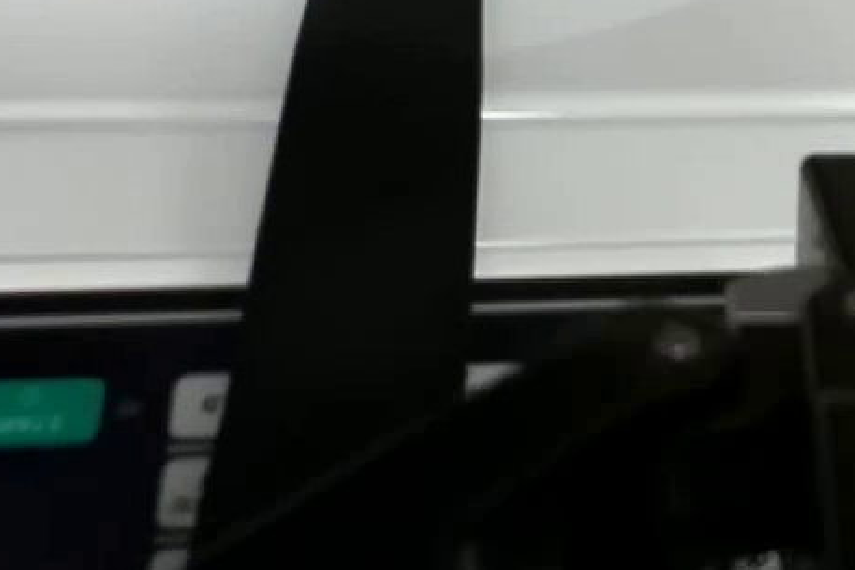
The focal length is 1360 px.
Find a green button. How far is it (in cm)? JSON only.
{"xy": [4, 413], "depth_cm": 20.7}
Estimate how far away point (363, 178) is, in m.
0.245
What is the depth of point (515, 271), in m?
0.239
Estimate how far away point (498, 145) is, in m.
0.264
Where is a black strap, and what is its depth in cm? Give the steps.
Position in the image: (350, 358)
Opposite edges: (263, 209), (472, 251)
Size in the image = sqrt((472 - 263)**2 + (251 - 209)**2) = 213 px
Real size ~ 3.7 cm
Distance from the camera = focal length * real size / size in the image = 1360 * 3.7 / 213 = 23.6 cm
